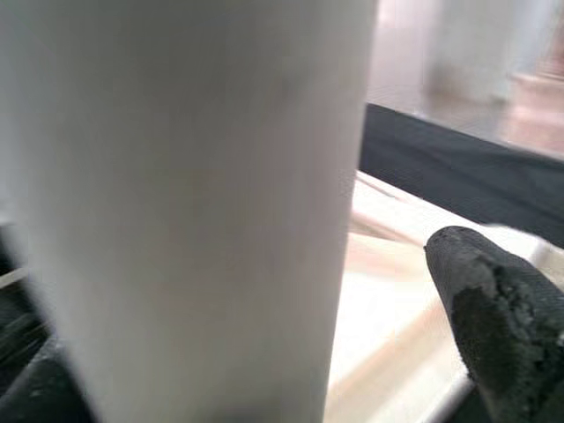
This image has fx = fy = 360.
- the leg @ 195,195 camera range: 4.9 centimeters
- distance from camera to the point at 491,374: 6.6 centimeters
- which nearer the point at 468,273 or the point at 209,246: the point at 209,246
